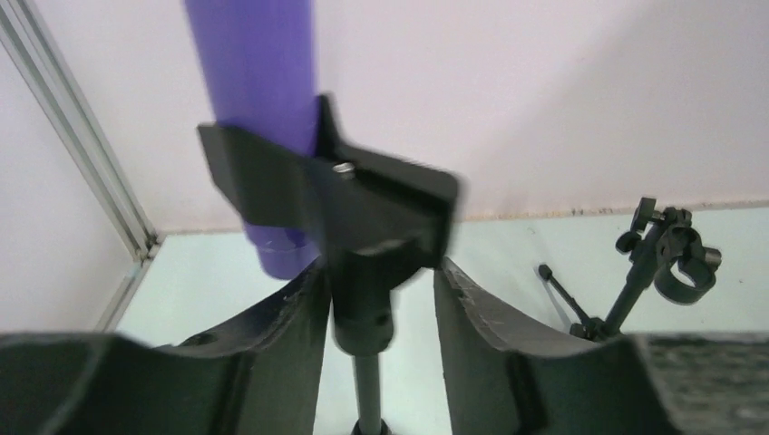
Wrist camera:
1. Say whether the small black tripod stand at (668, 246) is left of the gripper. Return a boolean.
False
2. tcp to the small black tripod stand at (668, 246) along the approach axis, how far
That'd be 7.7 cm.
